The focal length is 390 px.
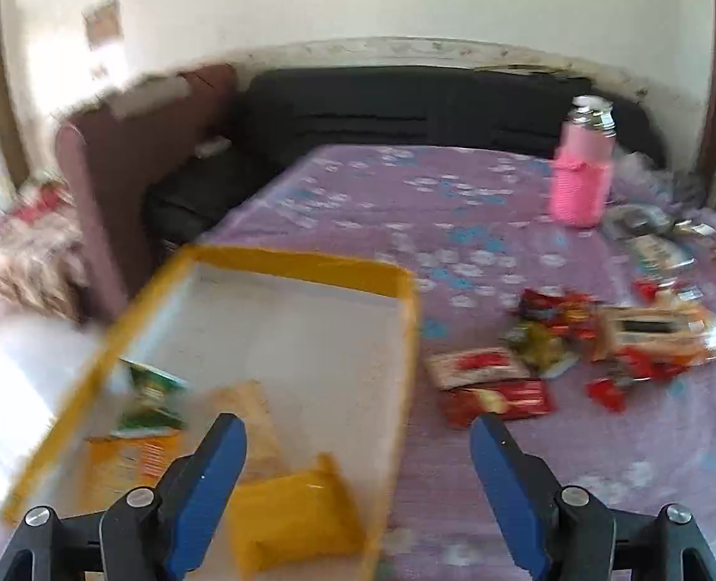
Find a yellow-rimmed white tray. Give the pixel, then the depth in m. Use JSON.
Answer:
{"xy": [314, 270], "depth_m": 0.365}

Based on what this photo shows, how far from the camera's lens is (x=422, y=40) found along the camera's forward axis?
1446mm

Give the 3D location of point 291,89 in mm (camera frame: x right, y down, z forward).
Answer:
(-284, -866, 1504)

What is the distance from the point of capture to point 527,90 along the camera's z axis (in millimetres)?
1321

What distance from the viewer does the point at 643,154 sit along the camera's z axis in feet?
3.95

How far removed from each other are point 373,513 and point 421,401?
0.317ft

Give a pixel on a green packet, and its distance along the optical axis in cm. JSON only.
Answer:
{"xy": [150, 402], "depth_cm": 23.5}

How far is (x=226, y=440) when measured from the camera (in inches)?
3.98

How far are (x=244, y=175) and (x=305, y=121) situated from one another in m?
0.34

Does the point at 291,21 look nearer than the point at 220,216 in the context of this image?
No

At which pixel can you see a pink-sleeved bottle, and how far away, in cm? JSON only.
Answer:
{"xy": [582, 175], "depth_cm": 44.7}

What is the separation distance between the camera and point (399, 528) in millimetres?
201

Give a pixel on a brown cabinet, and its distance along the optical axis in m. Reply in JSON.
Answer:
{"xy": [99, 207], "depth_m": 1.087}

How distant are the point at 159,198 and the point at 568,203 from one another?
1.30 meters

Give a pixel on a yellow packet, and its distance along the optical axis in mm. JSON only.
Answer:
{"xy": [295, 522], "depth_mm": 181}

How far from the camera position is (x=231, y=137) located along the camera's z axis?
1.63 metres

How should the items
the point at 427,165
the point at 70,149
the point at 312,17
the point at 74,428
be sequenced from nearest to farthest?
the point at 74,428 < the point at 427,165 < the point at 70,149 < the point at 312,17

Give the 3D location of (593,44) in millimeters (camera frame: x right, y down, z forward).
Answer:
(1040, -1123, 1245)

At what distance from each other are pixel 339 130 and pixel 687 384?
152.0 cm

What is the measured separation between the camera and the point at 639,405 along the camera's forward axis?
25.6cm

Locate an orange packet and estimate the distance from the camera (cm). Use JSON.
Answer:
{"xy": [131, 459], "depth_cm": 20.9}

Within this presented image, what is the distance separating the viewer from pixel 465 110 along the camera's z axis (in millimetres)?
1404

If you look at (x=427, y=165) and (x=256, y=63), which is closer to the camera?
(x=427, y=165)
